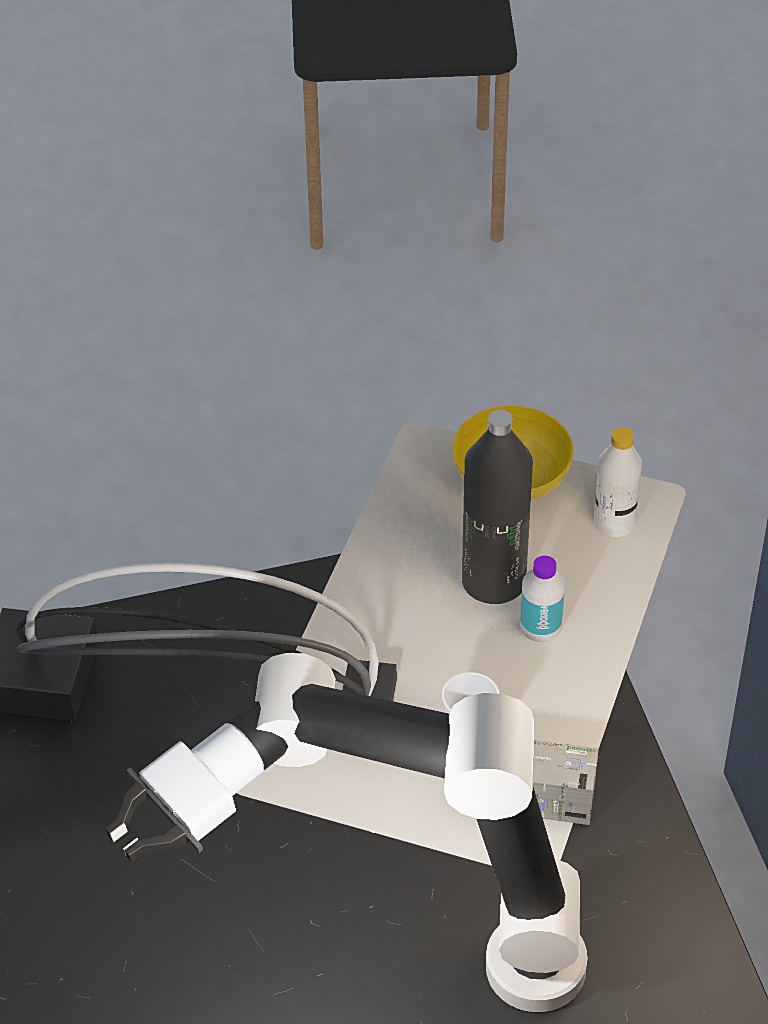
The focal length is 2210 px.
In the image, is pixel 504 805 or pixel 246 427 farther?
pixel 246 427

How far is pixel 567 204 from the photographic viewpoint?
4747 mm

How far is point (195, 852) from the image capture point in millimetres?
2726

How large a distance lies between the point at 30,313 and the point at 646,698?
5.077 feet

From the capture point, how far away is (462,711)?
7.562 feet

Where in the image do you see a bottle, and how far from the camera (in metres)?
(542, 601), 2.882 metres

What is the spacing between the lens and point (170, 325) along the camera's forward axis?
4502 mm

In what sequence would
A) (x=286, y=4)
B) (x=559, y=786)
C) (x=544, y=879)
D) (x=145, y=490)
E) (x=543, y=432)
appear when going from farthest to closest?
(x=286, y=4) > (x=145, y=490) > (x=543, y=432) > (x=559, y=786) > (x=544, y=879)

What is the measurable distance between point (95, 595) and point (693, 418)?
1209mm

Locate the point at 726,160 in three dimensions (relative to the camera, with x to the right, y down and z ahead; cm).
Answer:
(74.9, -76.9, 484.2)

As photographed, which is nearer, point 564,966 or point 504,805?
point 504,805

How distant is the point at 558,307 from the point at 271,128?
2.798 ft

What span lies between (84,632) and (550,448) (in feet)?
2.38

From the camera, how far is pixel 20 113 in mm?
4982

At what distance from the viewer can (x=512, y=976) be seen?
2565 mm

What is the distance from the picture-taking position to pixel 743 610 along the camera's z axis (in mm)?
3977

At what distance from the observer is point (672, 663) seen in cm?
389.7

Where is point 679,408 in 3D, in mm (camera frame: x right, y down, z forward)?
(577, -202, 4325)
